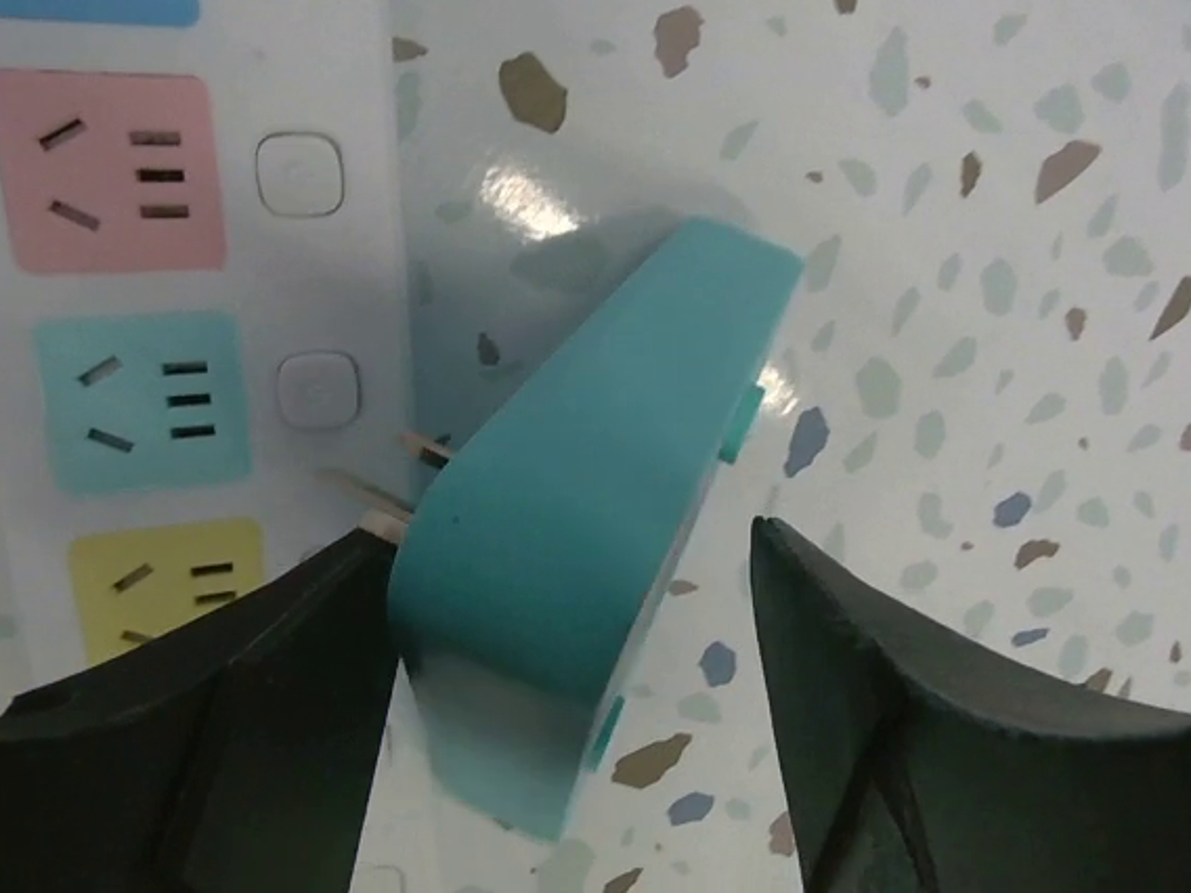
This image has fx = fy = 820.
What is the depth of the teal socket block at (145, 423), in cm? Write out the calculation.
Physical size: about 3.3 cm
Endpoints: (135, 317), (151, 486)
Size in the image = sqrt((151 - 135)^2 + (486 - 317)^2) = 170 px
Depth = focal length * physical size / size in the image = 820 * 3.3 / 170 = 15.9 cm
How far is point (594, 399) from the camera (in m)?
0.120
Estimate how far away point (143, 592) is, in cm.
16.1
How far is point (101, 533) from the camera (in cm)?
15.6
